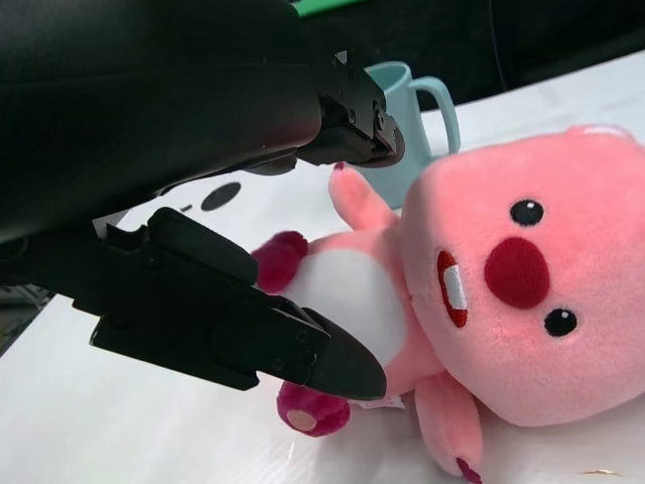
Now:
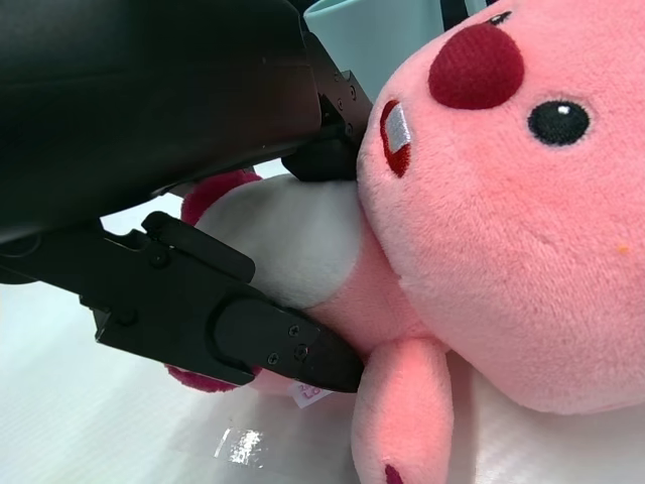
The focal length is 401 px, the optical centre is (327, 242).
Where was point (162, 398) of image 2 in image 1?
[261, 439]
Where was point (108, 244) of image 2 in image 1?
on the gripper
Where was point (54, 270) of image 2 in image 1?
on the gripper
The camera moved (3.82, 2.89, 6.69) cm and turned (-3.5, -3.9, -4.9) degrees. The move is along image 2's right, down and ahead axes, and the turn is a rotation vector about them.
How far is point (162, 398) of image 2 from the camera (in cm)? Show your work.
Match in image 1: (261, 439)
Lens distortion: small
Without the rotation = (261, 439) rotated by (3.5, 3.9, 4.9) degrees = (275, 403)
Shift in x = 275 - 162 = 113 px
Pixels from centre = 275 - 327 = -52 px
Depth = (focal length × move right - pixels from centre × move ahead) / shift = (401 × 3.82 - (-52) × 6.69) / 113 = (1531.82 - (-347.88)) / 113 = 1879.7 / 113 = 16.6 cm
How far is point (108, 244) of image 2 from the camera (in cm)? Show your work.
Match in image 1: it moves with the camera, so can't triangulate
Estimated depth ≈ 7.2 cm
